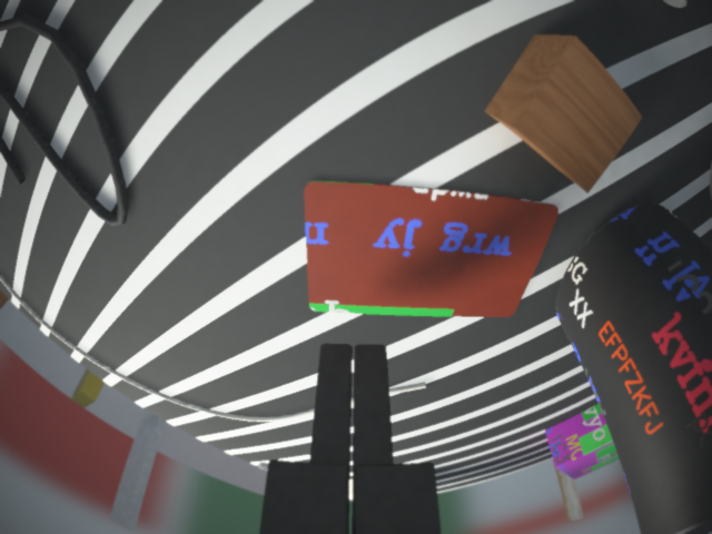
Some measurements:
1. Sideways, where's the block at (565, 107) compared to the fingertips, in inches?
right by 2.0 inches
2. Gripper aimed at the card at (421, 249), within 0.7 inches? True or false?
false
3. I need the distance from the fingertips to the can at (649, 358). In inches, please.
3.9 inches
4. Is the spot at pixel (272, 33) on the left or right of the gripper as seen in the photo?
left
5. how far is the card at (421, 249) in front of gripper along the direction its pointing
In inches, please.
0.6 inches
